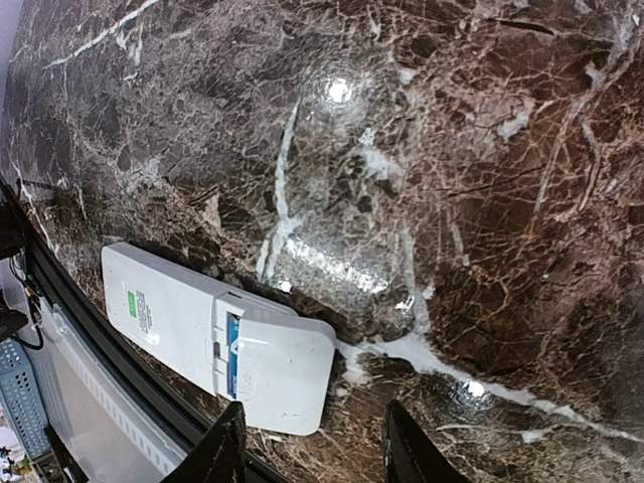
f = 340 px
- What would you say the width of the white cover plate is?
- 3.5cm
